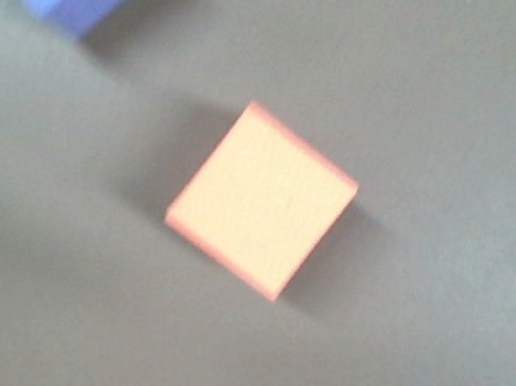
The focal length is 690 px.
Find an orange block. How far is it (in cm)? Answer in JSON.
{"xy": [265, 195], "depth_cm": 29.5}
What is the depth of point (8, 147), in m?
0.351
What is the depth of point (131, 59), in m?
0.347
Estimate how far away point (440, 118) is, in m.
0.351
